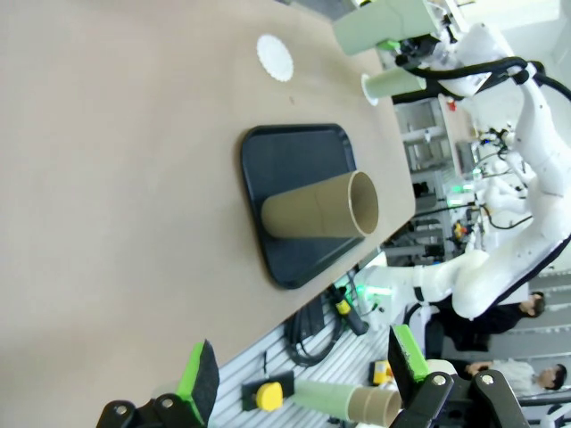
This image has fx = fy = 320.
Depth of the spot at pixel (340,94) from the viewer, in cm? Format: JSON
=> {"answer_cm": 73.0}
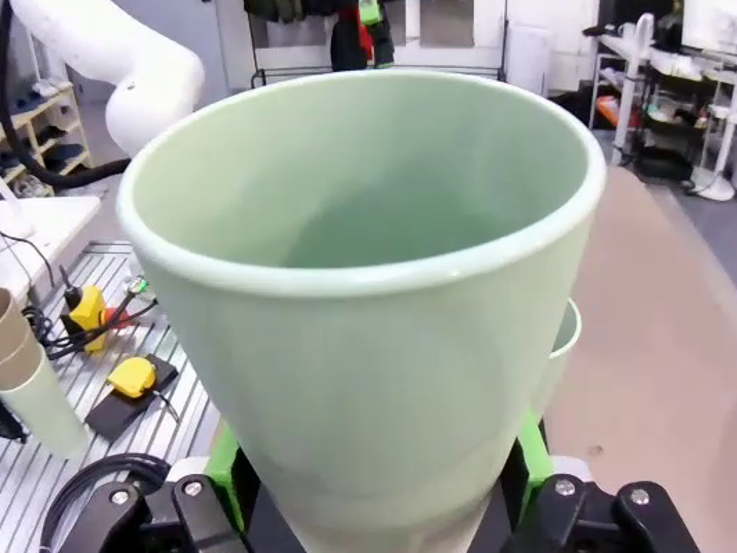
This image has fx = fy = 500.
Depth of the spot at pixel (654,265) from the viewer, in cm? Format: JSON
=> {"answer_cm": 61.4}
